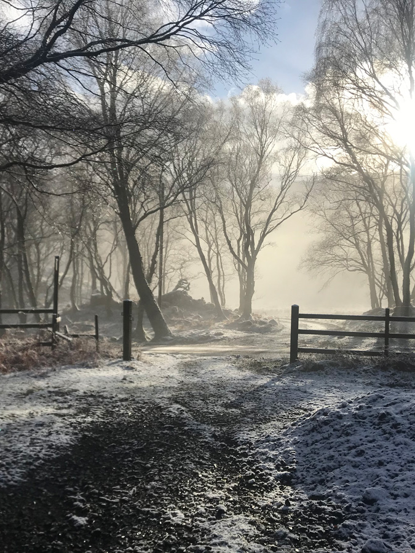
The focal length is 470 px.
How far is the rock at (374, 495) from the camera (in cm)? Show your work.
Edge pixels: (361, 495), (387, 495)
True size ≈ 22.7 cm
Apparent size = 387 − 361 = 26 px
Depth = focal length × true size / apparent size = 470 × 22.7 / 26 = 410.3 cm
